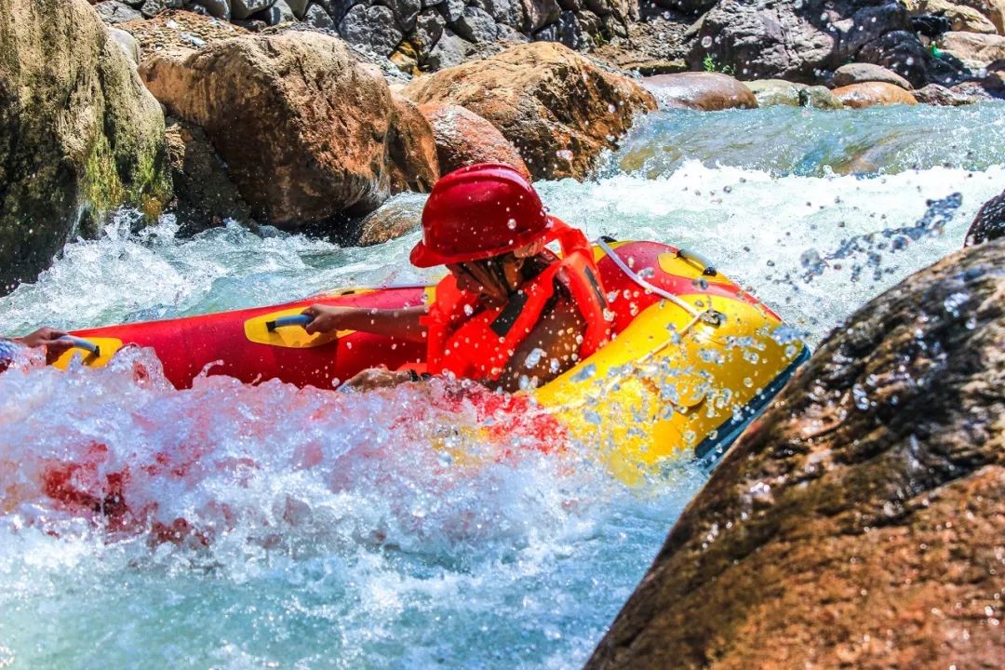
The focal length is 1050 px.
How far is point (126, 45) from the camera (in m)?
7.457
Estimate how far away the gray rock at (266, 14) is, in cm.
1202.3
